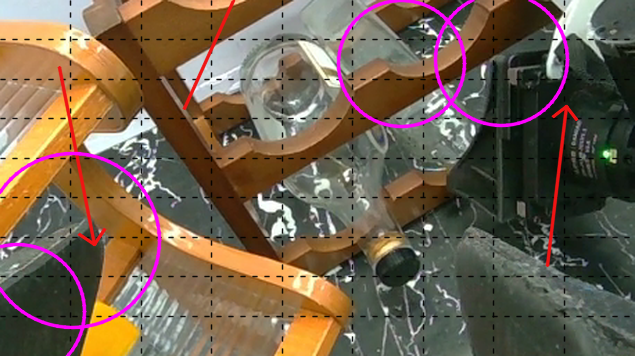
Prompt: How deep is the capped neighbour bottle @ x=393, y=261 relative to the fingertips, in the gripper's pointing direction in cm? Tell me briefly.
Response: 11.9 cm or so.

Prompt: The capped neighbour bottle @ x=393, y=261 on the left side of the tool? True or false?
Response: false

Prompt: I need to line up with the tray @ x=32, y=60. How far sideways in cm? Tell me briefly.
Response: Probably 8.0 cm to the left.

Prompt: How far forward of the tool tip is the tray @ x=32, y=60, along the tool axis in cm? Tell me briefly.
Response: 7.1 cm or so.

